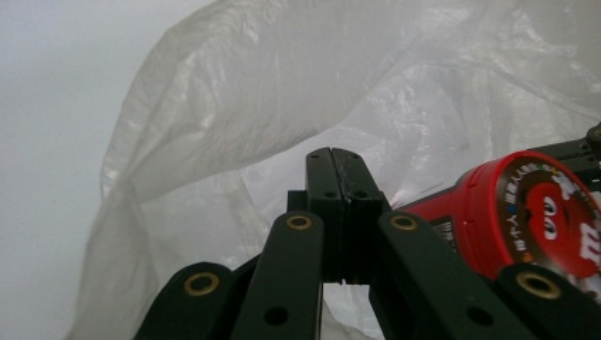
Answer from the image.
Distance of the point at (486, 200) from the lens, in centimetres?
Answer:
10.6
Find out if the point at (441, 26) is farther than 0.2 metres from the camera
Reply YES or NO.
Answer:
YES
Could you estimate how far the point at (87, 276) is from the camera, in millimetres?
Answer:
118
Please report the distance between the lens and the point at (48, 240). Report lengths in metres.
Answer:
0.131
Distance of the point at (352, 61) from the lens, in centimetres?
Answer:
22.1
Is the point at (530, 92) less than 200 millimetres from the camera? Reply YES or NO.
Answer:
NO
